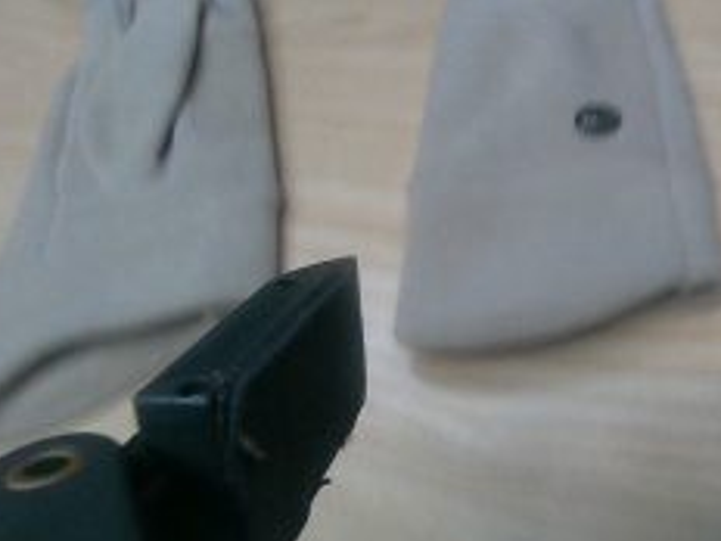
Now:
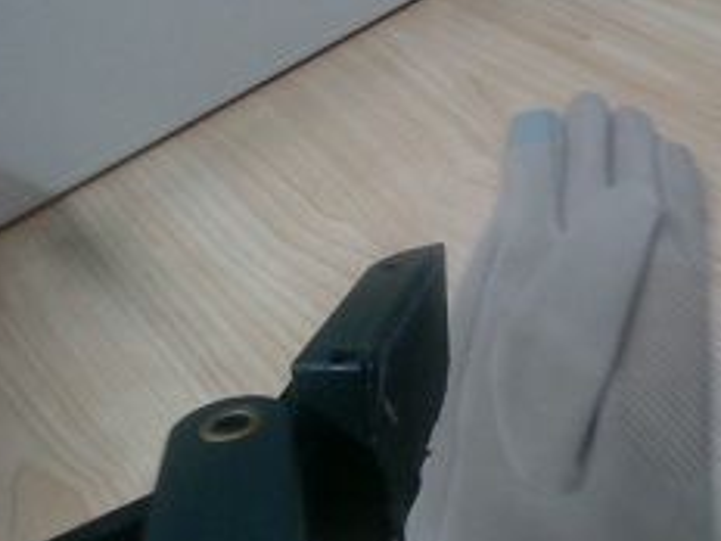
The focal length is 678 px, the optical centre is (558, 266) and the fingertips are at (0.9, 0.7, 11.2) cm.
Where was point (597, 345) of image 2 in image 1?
[163, 81]
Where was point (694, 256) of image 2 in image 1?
[246, 26]
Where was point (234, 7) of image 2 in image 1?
out of view
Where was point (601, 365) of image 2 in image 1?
[169, 92]
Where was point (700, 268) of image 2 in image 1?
[255, 34]
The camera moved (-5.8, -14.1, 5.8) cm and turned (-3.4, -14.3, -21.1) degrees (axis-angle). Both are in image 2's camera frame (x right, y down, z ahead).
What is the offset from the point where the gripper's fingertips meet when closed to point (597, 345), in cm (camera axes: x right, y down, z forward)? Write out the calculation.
In image 1: (163, 81)
Lens distortion: small
Without the rotation = (163, 81) rotated by (3.4, 14.3, 21.1) degrees = (445, -36)
Disparity in y = -36 - 345 = -381 px
Pixels from centre = -36 - 266 = -302 px
Depth = (focal length × move down - pixels from centre × move ahead) / disparity = (678 × (-14.1) - (-302) × 5.8) / (-381) = (-9559.8 - (-1751.6)) / (-381) = -7808.2 / (-381) = 20.5 cm
Right of the camera = (x - centre x) × depth / focal length = (597 - 558) × 20.5 / 678 = 1.2 cm
Down from the camera = (y - centre y) × depth / focal length = (345 - 266) × 20.5 / 678 = 2.4 cm
Offset = (right, down, depth) - fingertips = (1.2, 2.4, 20.5) - (0.9, 0.7, 11.2) = (0.3, 1.7, 9.3) cm
If I closed now, would that point be between the fingertips? no
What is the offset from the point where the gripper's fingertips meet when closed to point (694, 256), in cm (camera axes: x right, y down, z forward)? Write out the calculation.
In image 1: (246, 26)
Lens distortion: small
Without the rotation = (246, 26) rotated by (3.4, 14.3, 21.1) degrees = (532, -67)
Disparity in y = -67 - 256 = -323 px
Pixels from centre = -67 - 266 = -333 px
Depth = (focal length × move down - pixels from centre × move ahead) / disparity = (678 × (-14.1) - (-333) × 5.8) / (-323) = (-9559.8 - (-1931.4)) / (-323) = -7628.4 / (-323) = 23.6 cm
Right of the camera = (x - centre x) × depth / focal length = (694 - 558) × 23.6 / 678 = 4.7 cm
Down from the camera = (y - centre y) × depth / focal length = (256 - 266) × 23.6 / 678 = -0.3 cm
Offset = (right, down, depth) - fingertips = (4.7, -0.3, 23.6) - (0.9, 0.7, 11.2) = (3.8, -1.0, 12.4) cm
If I closed now, would that point be between the fingertips? no
